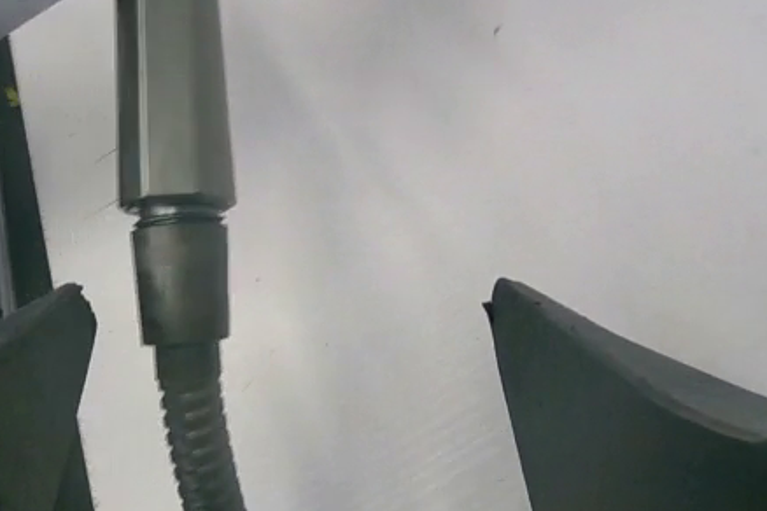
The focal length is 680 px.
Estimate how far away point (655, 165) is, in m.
0.276
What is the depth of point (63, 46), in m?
0.495
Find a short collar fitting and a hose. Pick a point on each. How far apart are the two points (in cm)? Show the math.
Short collar fitting: pixel (179, 280), depth ≈ 14.7 cm
Hose: pixel (211, 492), depth ≈ 14.6 cm
Gap in the image plane ≈ 4.6 cm
Depth gap = 14.7 − 14.6 = 0.1 cm
Distance = √(gap in the image plane² + depth gap²) = √(4.6² + 0.1²) = 4.6 cm
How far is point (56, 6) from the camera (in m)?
0.532
